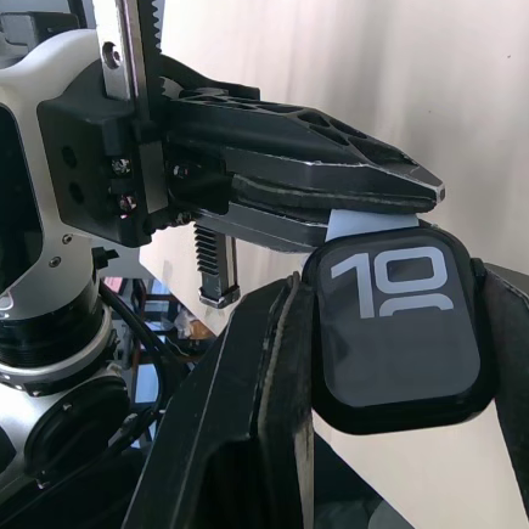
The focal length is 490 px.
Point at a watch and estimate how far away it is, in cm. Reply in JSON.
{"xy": [399, 322], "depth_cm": 8.7}
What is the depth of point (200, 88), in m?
0.136
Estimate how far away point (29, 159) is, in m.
0.118
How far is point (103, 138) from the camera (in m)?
0.111
